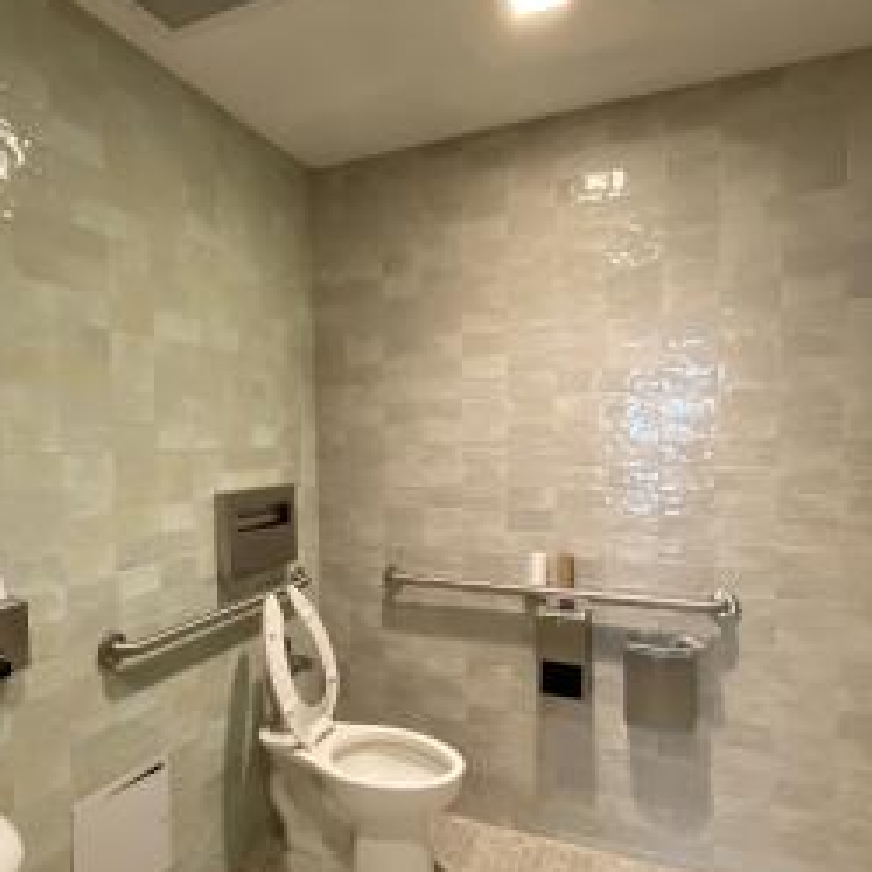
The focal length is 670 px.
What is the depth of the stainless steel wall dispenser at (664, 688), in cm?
208.6
